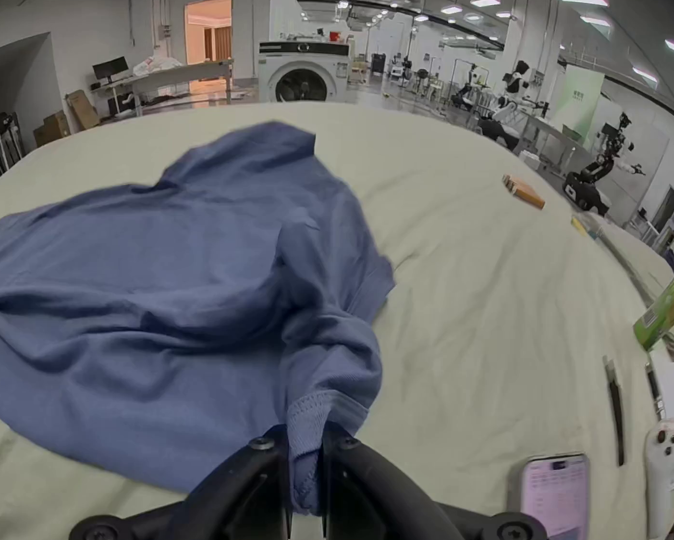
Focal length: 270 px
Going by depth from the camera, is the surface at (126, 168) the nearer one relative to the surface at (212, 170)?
Nope
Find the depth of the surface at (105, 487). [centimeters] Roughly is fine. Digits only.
8
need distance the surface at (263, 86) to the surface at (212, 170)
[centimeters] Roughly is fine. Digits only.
173
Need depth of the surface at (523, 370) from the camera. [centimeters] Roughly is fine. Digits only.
18
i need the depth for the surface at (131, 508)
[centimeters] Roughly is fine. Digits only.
8
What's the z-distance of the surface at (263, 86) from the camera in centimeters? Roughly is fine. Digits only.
156
